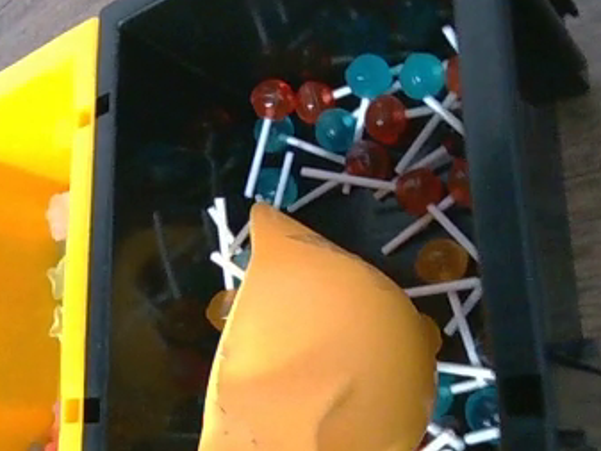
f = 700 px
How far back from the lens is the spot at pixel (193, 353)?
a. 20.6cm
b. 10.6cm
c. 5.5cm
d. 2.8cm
a
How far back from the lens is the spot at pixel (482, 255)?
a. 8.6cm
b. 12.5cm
b
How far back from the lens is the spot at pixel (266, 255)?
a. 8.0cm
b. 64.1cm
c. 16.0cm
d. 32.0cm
c
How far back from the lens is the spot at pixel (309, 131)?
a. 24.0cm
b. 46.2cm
a
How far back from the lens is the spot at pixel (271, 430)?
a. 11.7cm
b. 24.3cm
a
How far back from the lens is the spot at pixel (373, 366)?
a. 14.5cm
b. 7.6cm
a
